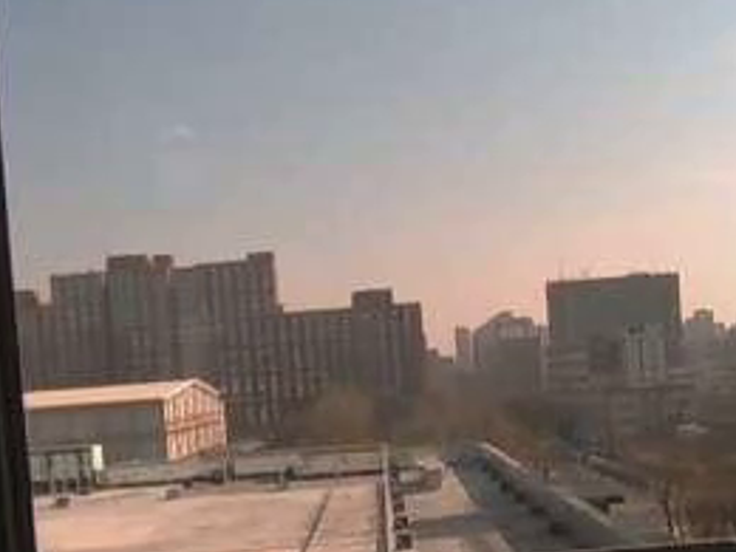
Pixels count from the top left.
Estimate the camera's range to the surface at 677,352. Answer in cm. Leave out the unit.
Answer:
99.5
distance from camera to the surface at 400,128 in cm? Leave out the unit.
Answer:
100.3
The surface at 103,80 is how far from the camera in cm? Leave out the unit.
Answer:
100.9
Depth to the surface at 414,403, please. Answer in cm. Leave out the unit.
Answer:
99.8
